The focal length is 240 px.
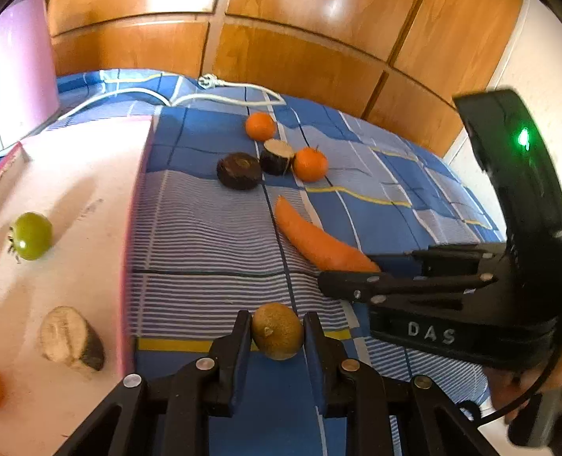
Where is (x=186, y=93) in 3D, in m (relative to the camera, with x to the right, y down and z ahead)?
(-0.154, -0.228, 0.337)

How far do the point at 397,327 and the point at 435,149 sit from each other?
30.79 inches

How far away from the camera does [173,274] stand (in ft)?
0.45

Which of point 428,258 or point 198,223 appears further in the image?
point 198,223

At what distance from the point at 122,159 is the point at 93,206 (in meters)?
0.07

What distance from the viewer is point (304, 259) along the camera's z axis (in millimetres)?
176

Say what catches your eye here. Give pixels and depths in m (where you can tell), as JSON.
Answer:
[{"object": "carrot", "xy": [318, 239], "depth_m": 0.168}, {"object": "green tomato", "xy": [31, 236]}, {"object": "small yellow-brown round fruit", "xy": [277, 330], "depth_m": 0.101}, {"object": "pink tray", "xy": [81, 185], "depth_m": 0.156}]

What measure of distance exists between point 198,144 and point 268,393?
0.24 metres

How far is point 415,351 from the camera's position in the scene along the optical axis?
0.462 feet

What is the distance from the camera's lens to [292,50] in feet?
1.27

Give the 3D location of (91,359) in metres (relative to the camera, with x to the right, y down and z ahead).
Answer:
(-0.086, 0.056, 0.072)

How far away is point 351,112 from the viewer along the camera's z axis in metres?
0.52

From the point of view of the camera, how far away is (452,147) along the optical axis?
2.080 ft

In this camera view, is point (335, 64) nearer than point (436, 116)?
Yes

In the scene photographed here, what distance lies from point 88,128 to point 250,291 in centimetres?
23.9

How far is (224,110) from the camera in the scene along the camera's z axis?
312mm

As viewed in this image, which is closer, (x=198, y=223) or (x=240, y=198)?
(x=198, y=223)

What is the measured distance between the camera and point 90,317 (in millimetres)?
96
